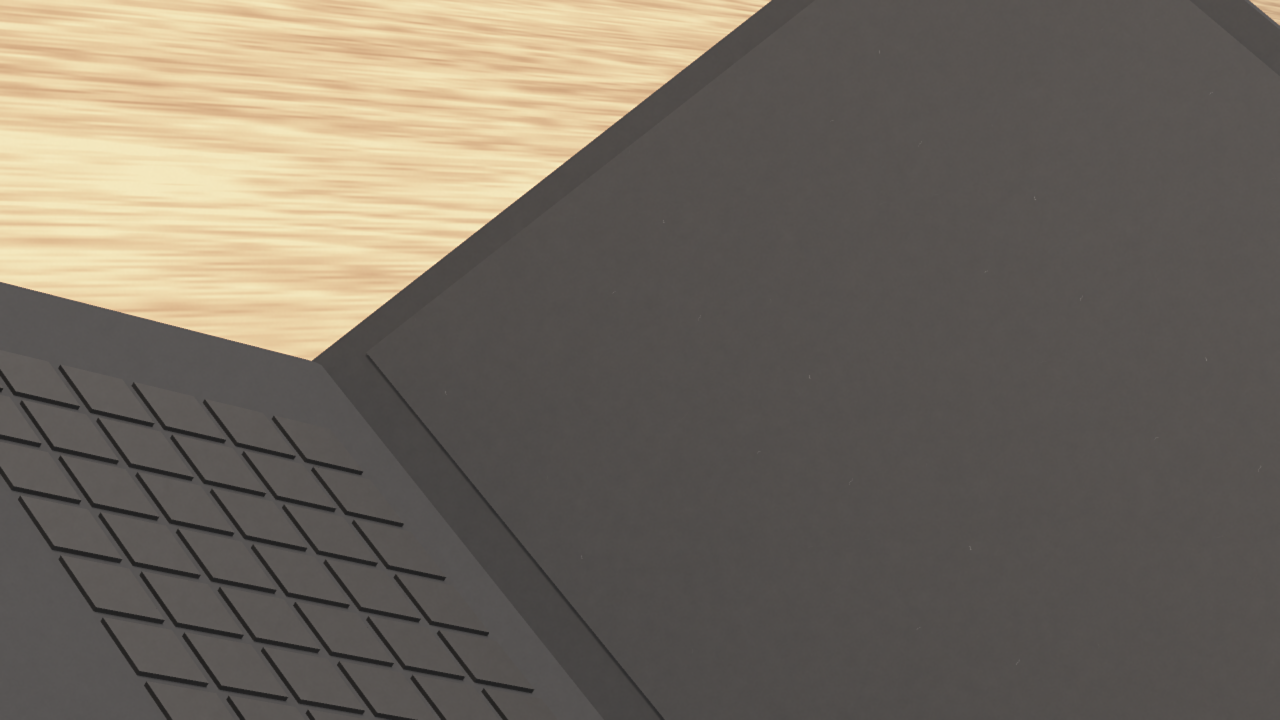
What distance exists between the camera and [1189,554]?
774mm

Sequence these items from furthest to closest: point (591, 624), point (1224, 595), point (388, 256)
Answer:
point (388, 256) > point (591, 624) > point (1224, 595)

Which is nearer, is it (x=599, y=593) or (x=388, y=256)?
(x=599, y=593)

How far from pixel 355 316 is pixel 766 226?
14.4 cm

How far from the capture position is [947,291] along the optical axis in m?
0.834

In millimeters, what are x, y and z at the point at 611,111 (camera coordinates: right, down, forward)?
(-9, -79, 1260)

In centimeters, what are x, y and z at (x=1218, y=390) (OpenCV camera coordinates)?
(11.6, 0.6, 79.4)

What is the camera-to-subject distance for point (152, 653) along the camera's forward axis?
717mm

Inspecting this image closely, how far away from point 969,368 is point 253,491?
0.491 feet

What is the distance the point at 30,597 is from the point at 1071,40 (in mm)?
276

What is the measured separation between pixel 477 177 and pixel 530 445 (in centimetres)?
27.7

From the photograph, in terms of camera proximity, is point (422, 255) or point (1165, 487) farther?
point (422, 255)

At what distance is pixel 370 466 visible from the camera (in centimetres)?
85.5

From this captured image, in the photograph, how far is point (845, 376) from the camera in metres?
0.832

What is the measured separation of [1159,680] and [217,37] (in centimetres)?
43.1

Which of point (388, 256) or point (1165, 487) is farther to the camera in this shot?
point (388, 256)

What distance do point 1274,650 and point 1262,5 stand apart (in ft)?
4.850

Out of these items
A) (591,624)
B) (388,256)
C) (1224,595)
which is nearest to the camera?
(1224,595)

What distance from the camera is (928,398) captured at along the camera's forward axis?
820 mm

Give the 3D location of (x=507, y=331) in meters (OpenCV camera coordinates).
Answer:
(-0.029, -0.006, 0.875)

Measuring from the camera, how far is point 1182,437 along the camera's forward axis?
790 millimetres

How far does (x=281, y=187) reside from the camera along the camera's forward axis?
102.1 cm

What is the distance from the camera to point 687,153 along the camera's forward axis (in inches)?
34.84
